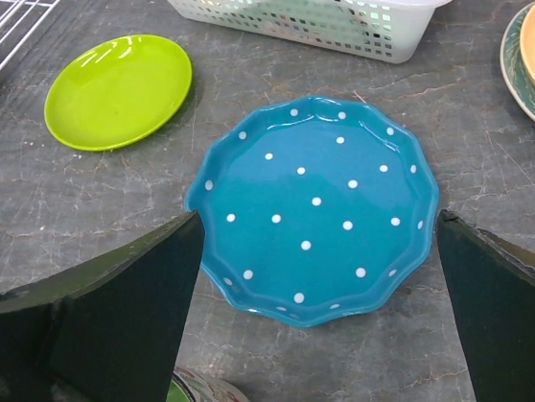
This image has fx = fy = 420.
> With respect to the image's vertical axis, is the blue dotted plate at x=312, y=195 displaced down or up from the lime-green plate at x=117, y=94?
down
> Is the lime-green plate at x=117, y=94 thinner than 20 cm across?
Yes
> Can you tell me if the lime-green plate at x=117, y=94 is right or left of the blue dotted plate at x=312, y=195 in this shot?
left
